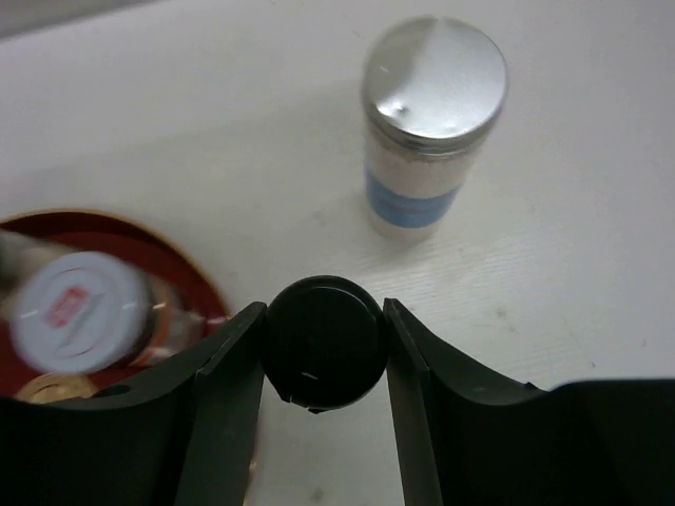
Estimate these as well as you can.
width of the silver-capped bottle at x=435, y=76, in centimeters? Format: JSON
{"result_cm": 5.4}
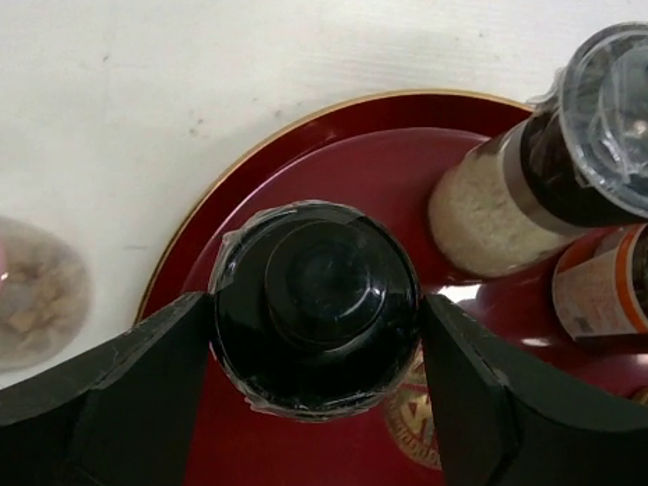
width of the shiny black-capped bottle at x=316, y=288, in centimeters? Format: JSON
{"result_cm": 5.2}
